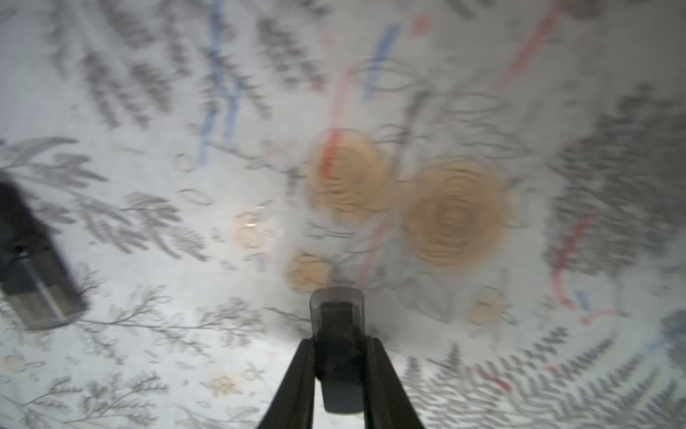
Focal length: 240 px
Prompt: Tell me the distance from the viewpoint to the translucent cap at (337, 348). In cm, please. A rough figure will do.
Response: The translucent cap at (337, 348) sits about 9 cm away.

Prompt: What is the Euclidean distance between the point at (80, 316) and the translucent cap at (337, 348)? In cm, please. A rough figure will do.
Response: That's roughly 11 cm.

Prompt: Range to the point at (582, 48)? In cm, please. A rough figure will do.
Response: Roughly 7 cm.

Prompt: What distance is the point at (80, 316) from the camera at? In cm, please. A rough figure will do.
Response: Looks like 10 cm.

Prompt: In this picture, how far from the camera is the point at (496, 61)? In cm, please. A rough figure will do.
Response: Approximately 7 cm.

